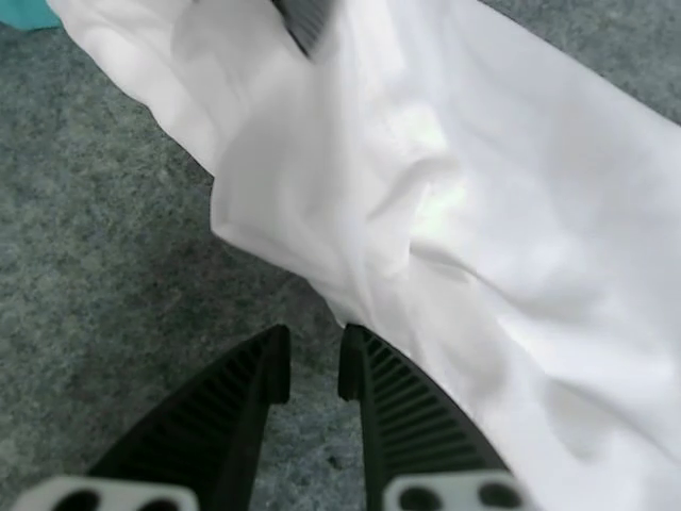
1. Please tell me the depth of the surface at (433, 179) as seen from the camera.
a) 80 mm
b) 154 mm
b
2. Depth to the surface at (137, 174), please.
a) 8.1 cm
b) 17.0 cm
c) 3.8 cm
b
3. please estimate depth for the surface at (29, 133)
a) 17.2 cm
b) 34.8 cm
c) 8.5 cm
a
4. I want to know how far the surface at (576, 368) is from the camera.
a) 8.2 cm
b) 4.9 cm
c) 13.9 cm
c
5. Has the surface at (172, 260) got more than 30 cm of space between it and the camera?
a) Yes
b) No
b
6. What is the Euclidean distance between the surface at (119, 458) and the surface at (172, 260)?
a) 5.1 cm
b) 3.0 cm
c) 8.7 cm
c
